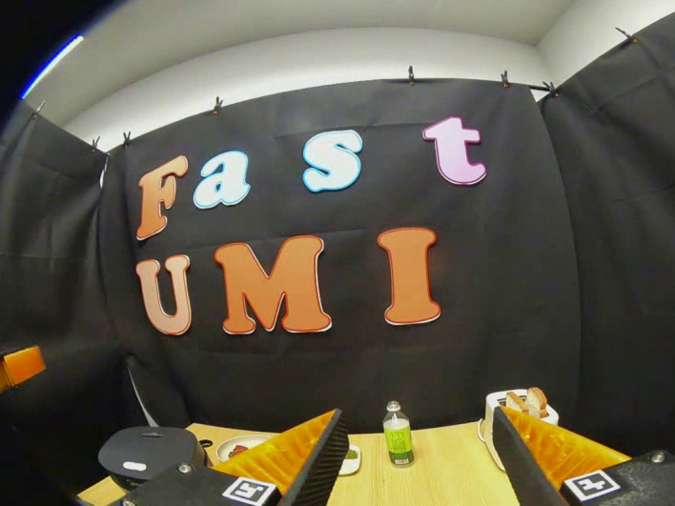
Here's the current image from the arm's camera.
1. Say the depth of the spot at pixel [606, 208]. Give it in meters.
It's roughly 0.636 m from the lens.
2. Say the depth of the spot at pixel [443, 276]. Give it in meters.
It's roughly 0.850 m from the lens.
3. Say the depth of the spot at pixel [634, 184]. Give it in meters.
It's roughly 0.525 m from the lens.
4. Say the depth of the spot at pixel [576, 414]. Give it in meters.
It's roughly 0.643 m from the lens.
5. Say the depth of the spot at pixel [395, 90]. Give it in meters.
It's roughly 0.968 m from the lens.
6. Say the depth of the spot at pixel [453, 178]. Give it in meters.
It's roughly 0.885 m from the lens.
